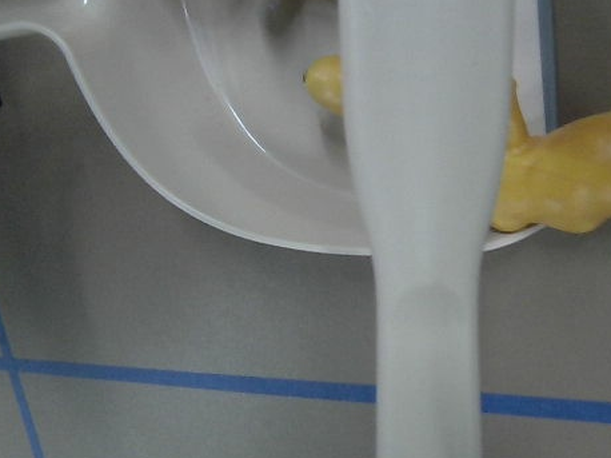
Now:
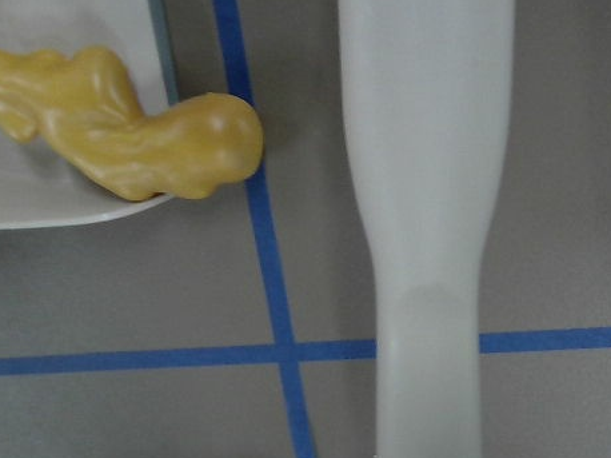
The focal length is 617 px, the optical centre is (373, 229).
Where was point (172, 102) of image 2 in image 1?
[553, 119]
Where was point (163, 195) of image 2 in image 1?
[535, 226]
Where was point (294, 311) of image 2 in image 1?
out of view
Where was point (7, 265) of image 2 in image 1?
[336, 286]
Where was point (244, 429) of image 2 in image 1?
out of view
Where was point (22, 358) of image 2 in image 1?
[338, 382]
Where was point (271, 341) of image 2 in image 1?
out of view
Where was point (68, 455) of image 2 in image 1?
out of view
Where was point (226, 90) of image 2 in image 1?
out of view
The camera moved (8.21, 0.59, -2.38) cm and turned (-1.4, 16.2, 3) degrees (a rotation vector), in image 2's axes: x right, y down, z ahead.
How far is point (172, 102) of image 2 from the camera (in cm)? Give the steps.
Same point in image 1: (553, 119)
Lens distortion: small
Without the rotation = (553, 119) rotated by (1.4, -16.2, -3) degrees = (368, 103)
Parallax in x = 368 - 172 = 196 px
Pixels from centre = 368 - 373 = -5 px
Depth = (focal length · move right - pixels from centre · move ahead) / parallax = (617 · 8.21 - (-5) · (-2.38)) / 196 = (5065.57 - 11.9) / 196 = 5053.67 / 196 = 25.8 cm
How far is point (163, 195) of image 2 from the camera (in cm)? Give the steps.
Same point in image 1: (535, 226)
Lens distortion: small
Without the rotation = (535, 226) rotated by (1.4, -16.2, -3) degrees = (356, 207)
Parallax in x = 356 - 163 = 193 px
Pixels from centre = 356 - 373 = -17 px
Depth = (focal length · move right - pixels from centre · move ahead) / parallax = (617 · 8.21 - (-17) · (-2.38)) / 193 = (5065.57 - 40.46) / 193 = 5025.11 / 193 = 26.0 cm
